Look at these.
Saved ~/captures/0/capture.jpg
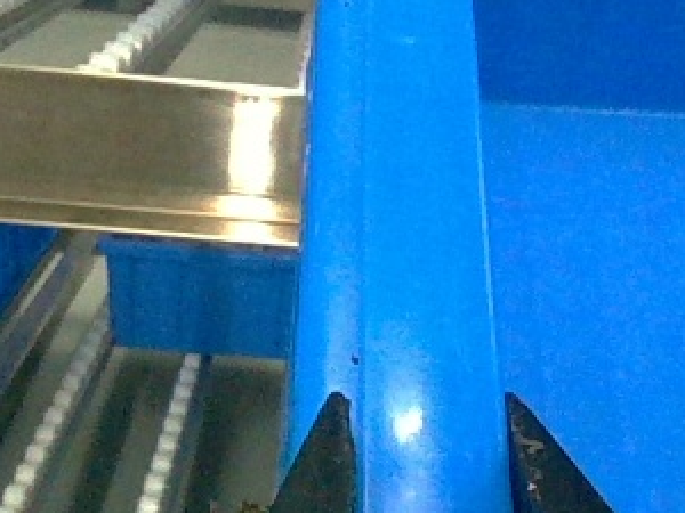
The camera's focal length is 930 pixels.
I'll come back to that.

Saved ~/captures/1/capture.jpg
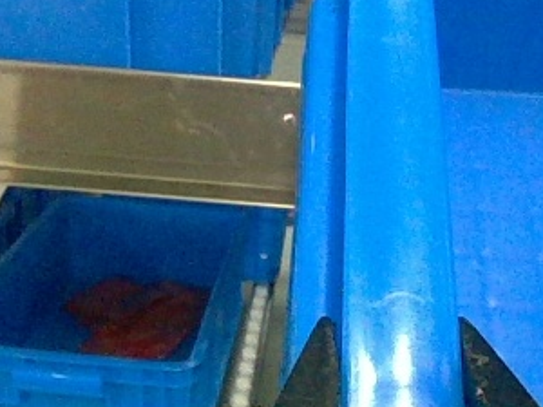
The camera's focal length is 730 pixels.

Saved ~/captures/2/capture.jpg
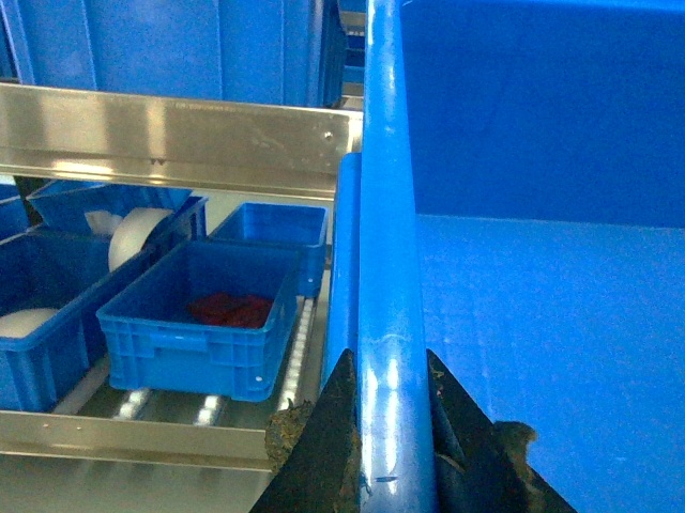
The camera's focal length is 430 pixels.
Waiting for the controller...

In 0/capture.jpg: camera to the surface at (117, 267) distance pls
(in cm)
117.6 cm, roughly.

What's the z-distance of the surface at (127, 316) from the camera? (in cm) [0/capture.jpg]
Its depth is about 120.9 cm.

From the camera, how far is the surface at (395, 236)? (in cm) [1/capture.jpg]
9.9 cm from the camera.

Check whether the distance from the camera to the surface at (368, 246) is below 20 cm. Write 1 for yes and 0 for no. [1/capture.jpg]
1

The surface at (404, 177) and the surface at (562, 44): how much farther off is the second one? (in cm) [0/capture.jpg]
by 18.0 cm

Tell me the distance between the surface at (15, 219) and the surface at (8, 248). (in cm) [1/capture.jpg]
About 4.5 cm, straight-line.

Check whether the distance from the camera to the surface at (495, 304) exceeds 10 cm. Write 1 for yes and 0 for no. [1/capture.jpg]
1

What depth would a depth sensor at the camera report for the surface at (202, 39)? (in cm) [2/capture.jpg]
Somewhere near 46.4 cm.

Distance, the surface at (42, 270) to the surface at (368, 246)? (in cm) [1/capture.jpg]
Roughly 102.8 cm in a straight line.

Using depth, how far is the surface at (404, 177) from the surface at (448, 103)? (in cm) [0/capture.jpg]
Estimated: 1.1 cm.

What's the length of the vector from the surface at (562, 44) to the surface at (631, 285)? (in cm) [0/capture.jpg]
About 7.8 cm, straight-line.

